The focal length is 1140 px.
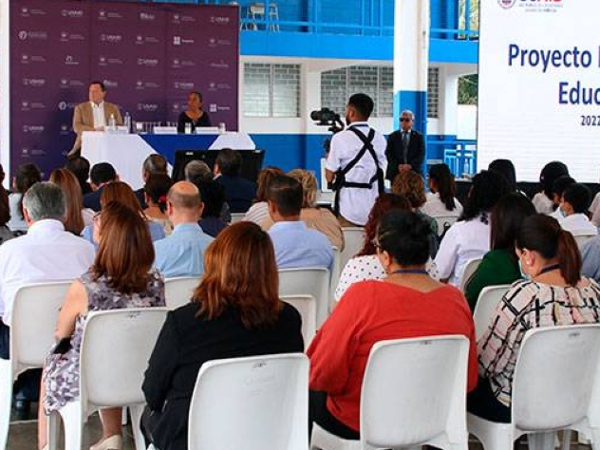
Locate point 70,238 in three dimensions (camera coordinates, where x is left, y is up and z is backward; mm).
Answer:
(960, -57, -4790)

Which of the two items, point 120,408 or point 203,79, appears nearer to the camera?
point 120,408

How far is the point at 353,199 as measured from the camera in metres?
7.99

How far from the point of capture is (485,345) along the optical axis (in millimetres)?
3884

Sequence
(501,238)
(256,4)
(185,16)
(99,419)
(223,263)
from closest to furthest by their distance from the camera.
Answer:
(223,263), (501,238), (99,419), (185,16), (256,4)

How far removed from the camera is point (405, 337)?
349 cm

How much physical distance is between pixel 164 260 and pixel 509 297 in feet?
5.47

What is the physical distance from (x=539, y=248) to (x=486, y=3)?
21.5 feet

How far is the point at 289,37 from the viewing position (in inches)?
712

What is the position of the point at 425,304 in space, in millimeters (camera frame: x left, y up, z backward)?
(-389, -245, -3537)

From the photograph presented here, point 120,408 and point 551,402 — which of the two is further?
point 120,408

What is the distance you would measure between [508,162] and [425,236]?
190 inches

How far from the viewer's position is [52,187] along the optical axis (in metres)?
4.82

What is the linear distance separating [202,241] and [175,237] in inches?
4.7

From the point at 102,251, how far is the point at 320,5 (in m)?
17.0

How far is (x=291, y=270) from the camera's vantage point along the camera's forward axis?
494 centimetres

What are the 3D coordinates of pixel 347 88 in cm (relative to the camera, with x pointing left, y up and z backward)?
(-91, 259, -2169)

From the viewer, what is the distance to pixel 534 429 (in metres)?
3.71

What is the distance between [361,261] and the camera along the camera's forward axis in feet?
14.1

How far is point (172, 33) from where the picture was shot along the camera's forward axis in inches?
539

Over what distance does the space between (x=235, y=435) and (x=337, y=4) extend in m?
18.1

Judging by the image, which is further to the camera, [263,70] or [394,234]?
[263,70]

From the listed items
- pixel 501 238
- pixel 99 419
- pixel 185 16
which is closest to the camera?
pixel 501 238
